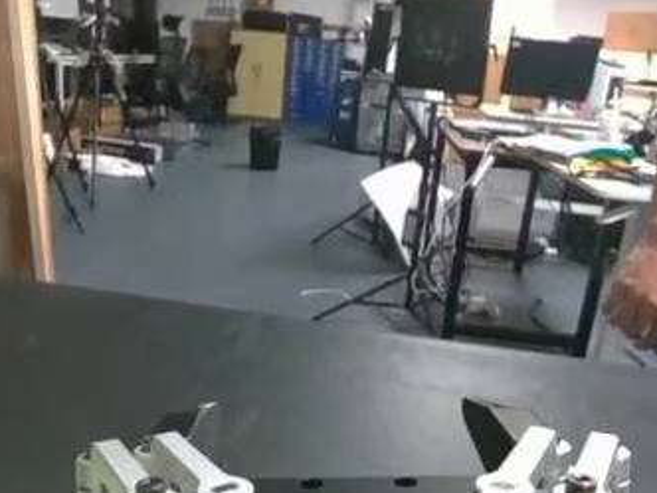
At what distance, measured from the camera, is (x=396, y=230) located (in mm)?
3270

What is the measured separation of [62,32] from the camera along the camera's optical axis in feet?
16.435

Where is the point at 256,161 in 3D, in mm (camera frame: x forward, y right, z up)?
(5459, -608, 706)

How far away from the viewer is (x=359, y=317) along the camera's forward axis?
263.2 centimetres

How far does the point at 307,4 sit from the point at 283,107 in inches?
46.07

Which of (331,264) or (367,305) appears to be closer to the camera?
(367,305)

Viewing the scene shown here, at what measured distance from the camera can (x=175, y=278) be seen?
9.620ft

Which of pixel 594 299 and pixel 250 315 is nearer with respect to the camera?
pixel 250 315

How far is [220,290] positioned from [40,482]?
2.475 metres

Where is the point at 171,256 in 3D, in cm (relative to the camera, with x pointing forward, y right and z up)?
(319.1, -77.6, -5.0)

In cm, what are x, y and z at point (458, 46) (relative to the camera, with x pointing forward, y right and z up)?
(212.8, 41.6, 64.3)

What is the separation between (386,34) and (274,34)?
4.723 meters

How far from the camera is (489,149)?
2176 millimetres

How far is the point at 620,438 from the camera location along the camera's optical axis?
1.617 feet

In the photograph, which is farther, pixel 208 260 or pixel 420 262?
pixel 208 260

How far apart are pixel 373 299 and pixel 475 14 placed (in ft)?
3.932

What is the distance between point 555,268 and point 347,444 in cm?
330.5

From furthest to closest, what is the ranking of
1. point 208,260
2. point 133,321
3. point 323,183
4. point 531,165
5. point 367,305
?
point 323,183, point 208,260, point 367,305, point 531,165, point 133,321

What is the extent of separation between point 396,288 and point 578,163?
1.421 meters

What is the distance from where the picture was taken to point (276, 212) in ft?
13.531

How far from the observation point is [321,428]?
46.9 centimetres

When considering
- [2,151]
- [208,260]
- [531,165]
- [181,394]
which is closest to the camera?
[181,394]

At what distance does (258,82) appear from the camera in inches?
300.34
